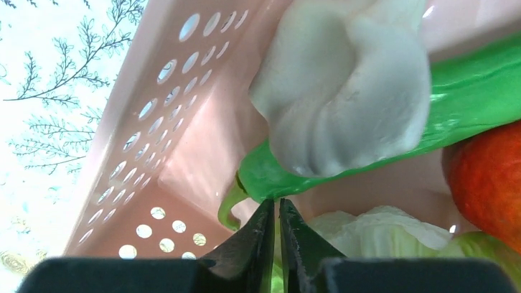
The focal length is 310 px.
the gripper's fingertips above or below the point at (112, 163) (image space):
below
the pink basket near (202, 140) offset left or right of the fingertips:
left: 4.3 cm
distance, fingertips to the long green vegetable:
10.3 cm
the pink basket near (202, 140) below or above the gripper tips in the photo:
above
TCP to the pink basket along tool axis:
4.5 cm
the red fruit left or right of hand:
right
